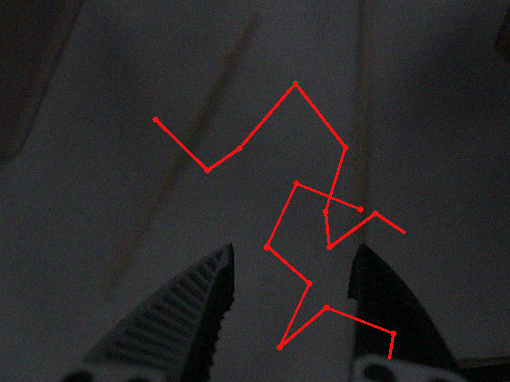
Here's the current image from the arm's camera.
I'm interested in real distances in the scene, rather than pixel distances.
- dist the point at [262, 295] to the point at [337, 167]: 8.2 centimetres
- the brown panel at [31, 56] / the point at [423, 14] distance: 21.4 centimetres
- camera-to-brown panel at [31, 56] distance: 21.2 centimetres
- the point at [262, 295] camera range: 20.1 centimetres
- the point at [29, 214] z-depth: 24.0 centimetres
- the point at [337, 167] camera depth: 18.4 centimetres
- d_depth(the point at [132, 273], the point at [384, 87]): 4.7 centimetres
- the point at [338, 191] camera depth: 18.5 centimetres
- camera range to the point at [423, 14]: 16.8 centimetres
